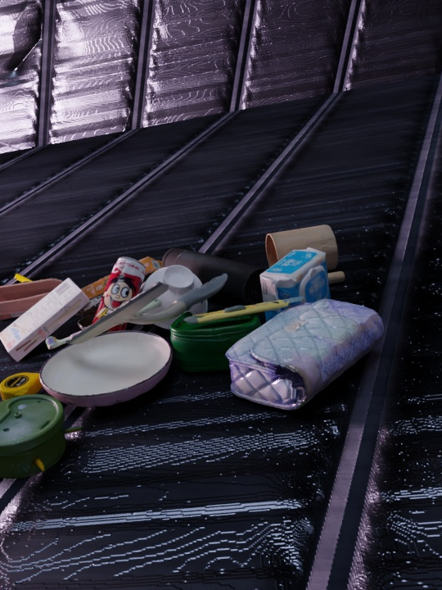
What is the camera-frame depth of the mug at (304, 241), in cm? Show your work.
Edges: (266, 254), (338, 254)
Real size parallel to the image plane ≈ 12.3 cm
Size in the image = 338 − 266 = 72 px
Focal length ≈ 750 px
Distance from the camera = focal length × real size / size in the image = 750 × 12.3 / 72 = 128.1 cm
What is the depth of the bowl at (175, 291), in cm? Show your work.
Edges: (142, 310), (207, 310)
Real size parallel to the image plane ≈ 10.5 cm
Size in the image = 207 − 142 = 65 px
Distance from the camera = focal length × real size / size in the image = 750 × 10.5 / 65 = 121.2 cm
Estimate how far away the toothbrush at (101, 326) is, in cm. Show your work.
Edges: (47, 347), (166, 289)
Real size parallel to the image plane ≈ 20.3 cm
Size in the image = √((166 − 47)² + (347 − 289)²) = 132 px
Distance from the camera = focal length × real size / size in the image = 750 × 20.3 / 132 = 115.3 cm
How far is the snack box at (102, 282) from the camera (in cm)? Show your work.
Edges: (87, 295), (159, 260)
Real size parallel to the image plane ≈ 13.9 cm
Size in the image = √((159 − 87)² + (295 − 260)²) = 80 px
Distance from the camera = focal length × real size / size in the image = 750 × 13.9 / 80 = 130.3 cm
